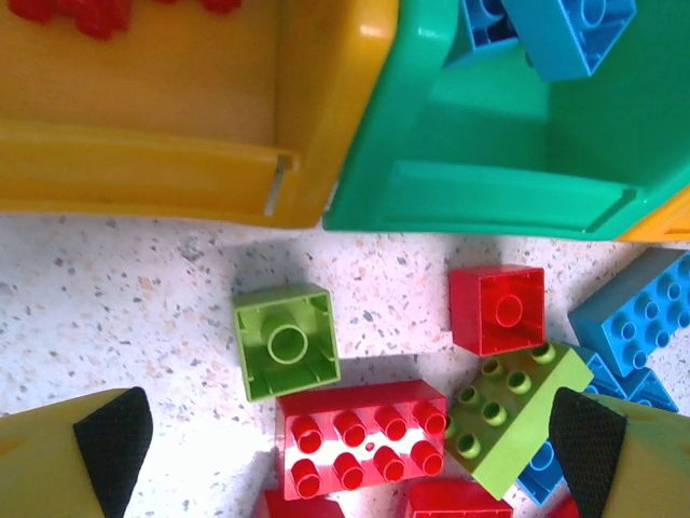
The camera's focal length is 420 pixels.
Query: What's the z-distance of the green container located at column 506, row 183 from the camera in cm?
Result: 13.4
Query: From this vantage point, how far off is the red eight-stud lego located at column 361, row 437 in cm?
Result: 14.8
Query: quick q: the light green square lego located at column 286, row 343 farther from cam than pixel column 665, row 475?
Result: yes
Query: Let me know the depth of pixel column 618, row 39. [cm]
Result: 15.0
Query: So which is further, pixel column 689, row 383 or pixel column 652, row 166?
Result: pixel column 689, row 383
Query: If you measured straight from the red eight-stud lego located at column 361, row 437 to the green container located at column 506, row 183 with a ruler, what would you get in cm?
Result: 9.9
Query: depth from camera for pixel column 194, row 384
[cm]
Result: 15.0
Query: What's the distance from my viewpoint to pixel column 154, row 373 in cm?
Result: 14.6
